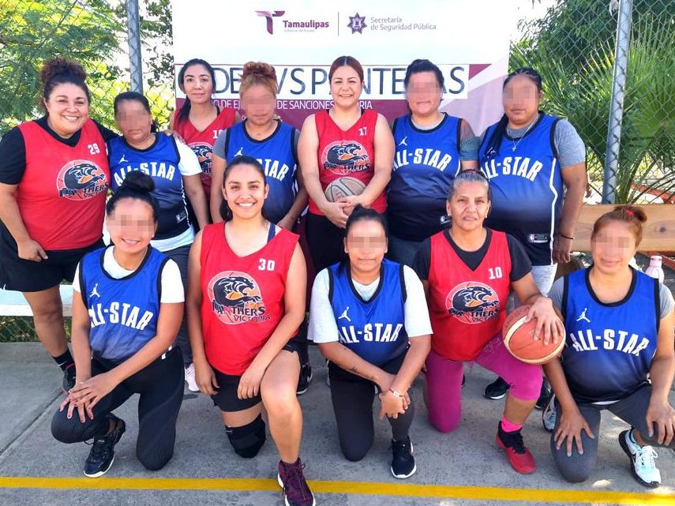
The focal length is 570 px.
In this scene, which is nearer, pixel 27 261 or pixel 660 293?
pixel 660 293

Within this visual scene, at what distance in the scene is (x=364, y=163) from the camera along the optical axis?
349cm

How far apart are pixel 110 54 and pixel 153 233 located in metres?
4.01

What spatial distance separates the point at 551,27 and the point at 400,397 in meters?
6.42

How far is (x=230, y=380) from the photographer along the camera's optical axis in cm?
306

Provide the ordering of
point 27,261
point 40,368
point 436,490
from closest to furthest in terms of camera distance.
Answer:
point 436,490
point 27,261
point 40,368

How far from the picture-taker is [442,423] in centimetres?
335

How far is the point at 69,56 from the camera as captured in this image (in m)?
5.91

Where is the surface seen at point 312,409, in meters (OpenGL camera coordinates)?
(-0.16, -1.01, -3.67)

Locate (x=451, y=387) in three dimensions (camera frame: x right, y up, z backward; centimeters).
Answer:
(68, -79, -335)

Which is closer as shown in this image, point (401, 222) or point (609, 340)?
point (609, 340)

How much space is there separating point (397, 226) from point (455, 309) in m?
0.76

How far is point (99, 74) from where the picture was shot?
6.12 metres

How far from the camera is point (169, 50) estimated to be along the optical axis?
7.62m

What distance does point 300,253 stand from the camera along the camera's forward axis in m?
2.99

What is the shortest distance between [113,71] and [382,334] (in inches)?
185

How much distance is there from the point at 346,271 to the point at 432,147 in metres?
1.01

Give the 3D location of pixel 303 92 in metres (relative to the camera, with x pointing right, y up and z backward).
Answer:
(-0.27, 1.29, -4.55)

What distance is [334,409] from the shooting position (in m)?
3.27

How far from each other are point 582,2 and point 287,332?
289 inches

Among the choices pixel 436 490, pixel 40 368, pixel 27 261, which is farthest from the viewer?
pixel 40 368

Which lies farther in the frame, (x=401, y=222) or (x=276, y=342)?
(x=401, y=222)

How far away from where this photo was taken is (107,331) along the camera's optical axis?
9.78 ft
